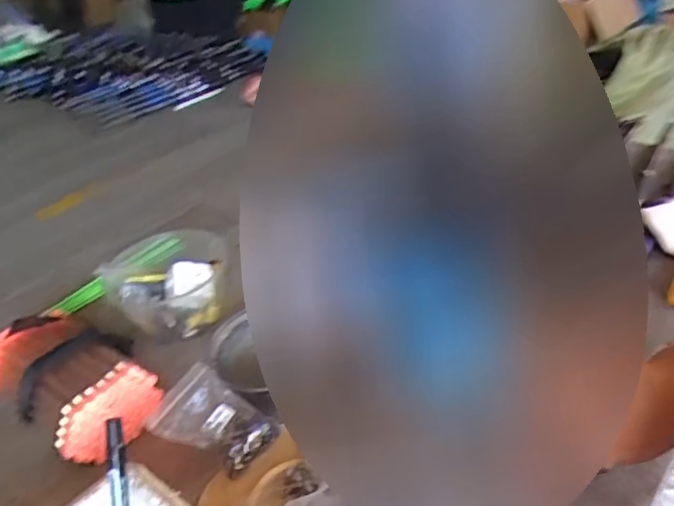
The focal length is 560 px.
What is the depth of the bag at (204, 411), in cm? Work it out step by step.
Endpoints: (167, 390), (251, 461)
True span ≈ 11.9 cm
Apparent span = √((251 - 167)² + (461 - 390)²) = 110 px
Distance = focal length × true span / apparent span = 560 × 11.9 / 110 = 60.6 cm
